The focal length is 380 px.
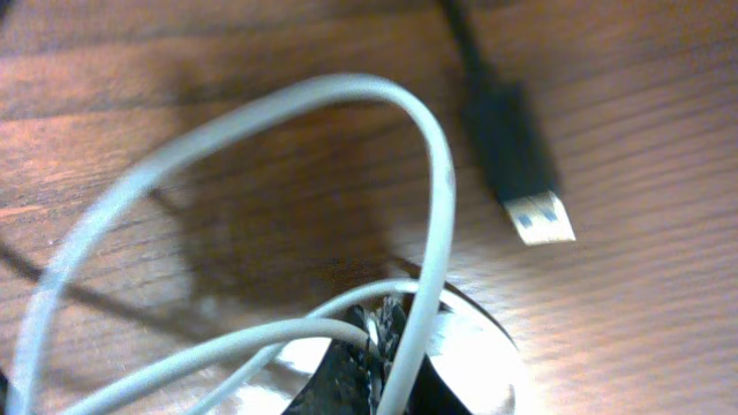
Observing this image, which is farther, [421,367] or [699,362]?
[699,362]

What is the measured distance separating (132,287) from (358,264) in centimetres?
5.9

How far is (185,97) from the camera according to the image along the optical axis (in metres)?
0.087

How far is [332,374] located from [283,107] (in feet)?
0.196

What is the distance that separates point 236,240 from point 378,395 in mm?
53

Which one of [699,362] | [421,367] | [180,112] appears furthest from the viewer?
[699,362]

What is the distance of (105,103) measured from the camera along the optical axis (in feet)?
0.285

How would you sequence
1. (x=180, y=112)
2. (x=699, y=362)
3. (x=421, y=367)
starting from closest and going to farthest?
(x=421, y=367) → (x=180, y=112) → (x=699, y=362)

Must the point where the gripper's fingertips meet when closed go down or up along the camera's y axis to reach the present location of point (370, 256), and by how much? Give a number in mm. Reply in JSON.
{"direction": "up", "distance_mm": 22}

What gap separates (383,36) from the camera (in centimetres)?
8.7

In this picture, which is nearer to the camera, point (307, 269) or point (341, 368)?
point (341, 368)

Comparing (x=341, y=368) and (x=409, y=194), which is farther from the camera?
(x=409, y=194)

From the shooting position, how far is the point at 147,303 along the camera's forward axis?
0.098 m

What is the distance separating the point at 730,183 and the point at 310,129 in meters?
0.112

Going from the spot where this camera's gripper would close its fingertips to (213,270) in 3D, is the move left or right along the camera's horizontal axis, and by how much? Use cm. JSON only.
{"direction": "left", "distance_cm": 3.9}

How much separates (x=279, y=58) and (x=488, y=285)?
7.9cm

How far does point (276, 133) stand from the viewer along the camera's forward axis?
90 millimetres

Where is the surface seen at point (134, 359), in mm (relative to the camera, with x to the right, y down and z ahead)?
(-63, 42, 102)

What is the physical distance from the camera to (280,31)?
8.5 centimetres

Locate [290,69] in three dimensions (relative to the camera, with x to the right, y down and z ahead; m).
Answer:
(-0.018, -0.032, 0.087)

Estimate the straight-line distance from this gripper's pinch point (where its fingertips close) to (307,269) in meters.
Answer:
0.024

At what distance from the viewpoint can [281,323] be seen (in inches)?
3.95

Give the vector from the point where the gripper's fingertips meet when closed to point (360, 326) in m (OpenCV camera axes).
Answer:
(-0.001, -0.009, -0.016)

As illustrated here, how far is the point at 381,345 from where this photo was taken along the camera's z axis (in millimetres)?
71

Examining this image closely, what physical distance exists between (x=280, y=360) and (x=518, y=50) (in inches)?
3.96

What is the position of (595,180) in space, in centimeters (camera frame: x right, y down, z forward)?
(6.0, -0.7, 9.7)

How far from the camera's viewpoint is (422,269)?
0.099 m
